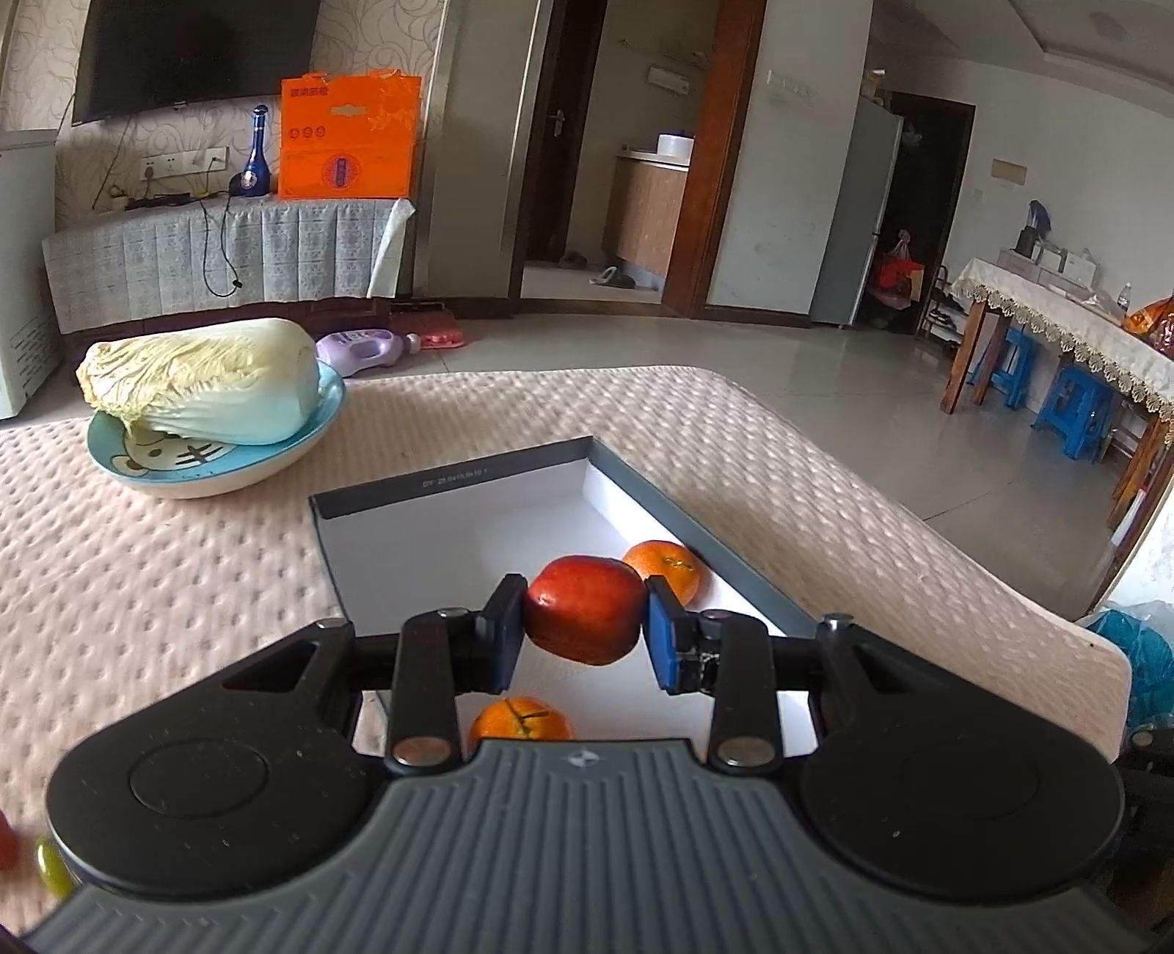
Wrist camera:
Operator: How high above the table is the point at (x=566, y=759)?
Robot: 14.4 centimetres
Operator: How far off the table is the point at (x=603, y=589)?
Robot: 11.1 centimetres
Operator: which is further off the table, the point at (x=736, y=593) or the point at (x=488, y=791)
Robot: the point at (x=488, y=791)
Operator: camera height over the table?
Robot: 20.4 centimetres
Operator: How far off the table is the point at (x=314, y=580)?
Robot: 0.0 centimetres
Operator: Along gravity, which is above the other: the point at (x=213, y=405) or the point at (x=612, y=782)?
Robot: the point at (x=612, y=782)
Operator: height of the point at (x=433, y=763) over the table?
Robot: 14.1 centimetres
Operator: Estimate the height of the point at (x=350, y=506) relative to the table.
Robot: 3.2 centimetres
